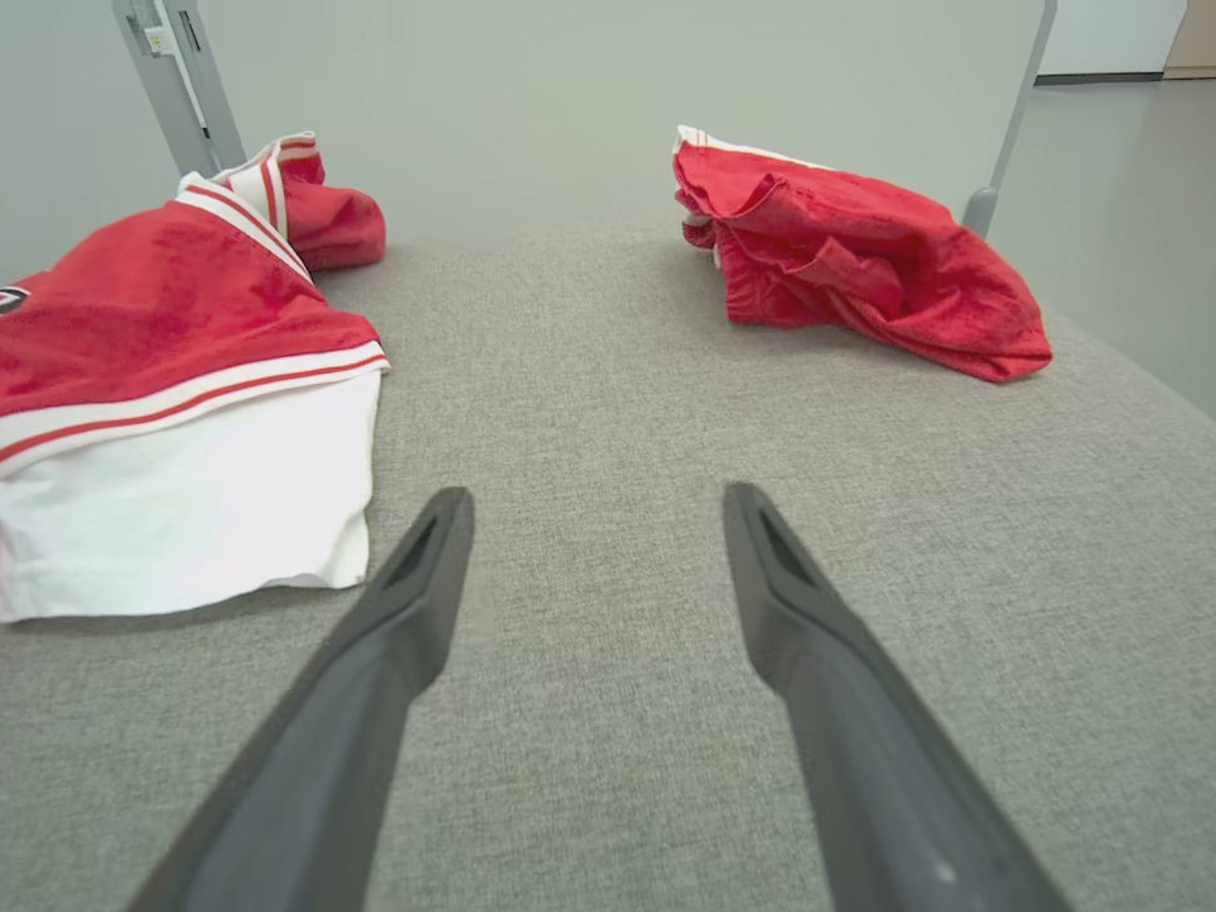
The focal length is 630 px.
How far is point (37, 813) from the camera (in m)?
0.16
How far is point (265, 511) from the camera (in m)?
0.21
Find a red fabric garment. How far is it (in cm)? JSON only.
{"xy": [841, 251], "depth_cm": 25.5}
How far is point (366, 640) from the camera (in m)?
0.08
